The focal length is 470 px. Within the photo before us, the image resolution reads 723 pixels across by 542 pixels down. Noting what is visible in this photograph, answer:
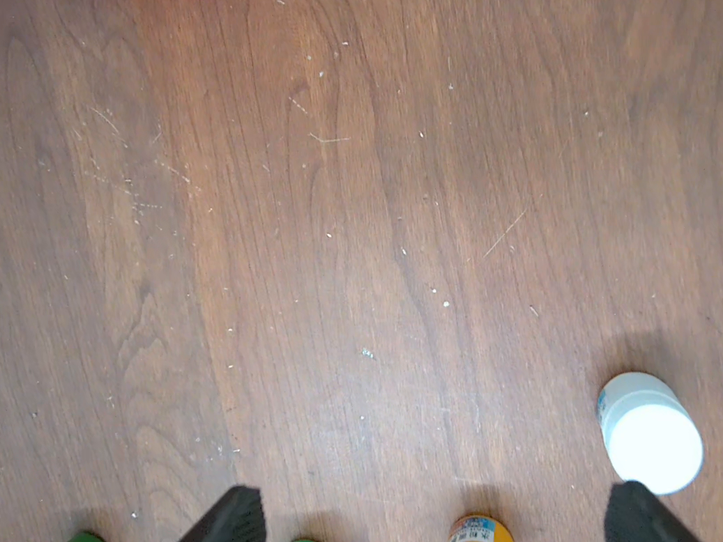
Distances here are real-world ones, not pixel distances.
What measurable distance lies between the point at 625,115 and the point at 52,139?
0.293m

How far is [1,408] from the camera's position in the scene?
325 millimetres

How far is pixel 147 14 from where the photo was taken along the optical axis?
25.1 centimetres

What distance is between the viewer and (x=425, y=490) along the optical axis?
233mm

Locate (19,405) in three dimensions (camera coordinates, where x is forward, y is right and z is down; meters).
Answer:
(0.319, -0.196, 0.072)

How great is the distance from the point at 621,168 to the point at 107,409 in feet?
0.968

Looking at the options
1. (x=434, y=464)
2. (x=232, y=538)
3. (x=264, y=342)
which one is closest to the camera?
(x=232, y=538)

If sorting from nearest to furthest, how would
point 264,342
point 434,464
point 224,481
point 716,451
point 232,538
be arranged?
1. point 232,538
2. point 716,451
3. point 434,464
4. point 264,342
5. point 224,481

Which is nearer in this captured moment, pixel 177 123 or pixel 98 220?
pixel 177 123

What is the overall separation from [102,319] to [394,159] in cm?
18.6

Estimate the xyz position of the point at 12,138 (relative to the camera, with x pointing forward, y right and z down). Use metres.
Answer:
(0.293, -0.188, -0.069)

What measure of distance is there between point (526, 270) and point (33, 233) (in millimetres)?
272

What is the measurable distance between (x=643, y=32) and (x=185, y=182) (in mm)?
224

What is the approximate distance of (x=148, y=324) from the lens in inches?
10.98

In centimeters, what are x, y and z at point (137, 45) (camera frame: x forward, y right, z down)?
(25.6, -11.0, -10.7)

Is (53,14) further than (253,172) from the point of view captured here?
Yes

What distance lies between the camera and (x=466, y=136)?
20.1cm

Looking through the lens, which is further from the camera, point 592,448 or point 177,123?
point 177,123

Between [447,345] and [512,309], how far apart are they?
3.5 cm

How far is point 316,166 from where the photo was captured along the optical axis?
0.230 meters

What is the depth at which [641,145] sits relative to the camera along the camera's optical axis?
174 millimetres

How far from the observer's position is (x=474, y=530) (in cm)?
21.4

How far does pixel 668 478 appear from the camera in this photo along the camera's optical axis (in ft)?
0.515
